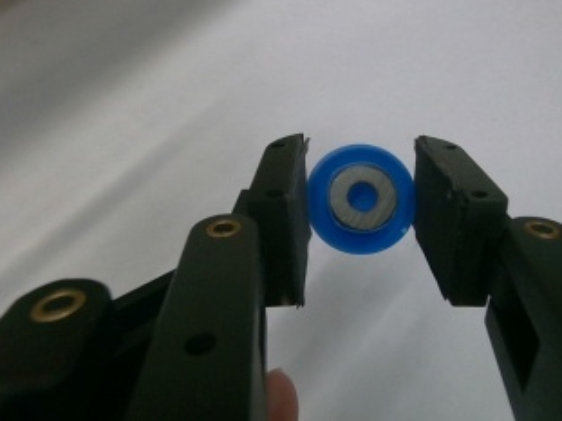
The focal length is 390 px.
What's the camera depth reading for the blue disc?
9.8 cm
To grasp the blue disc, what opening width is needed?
2.6 cm
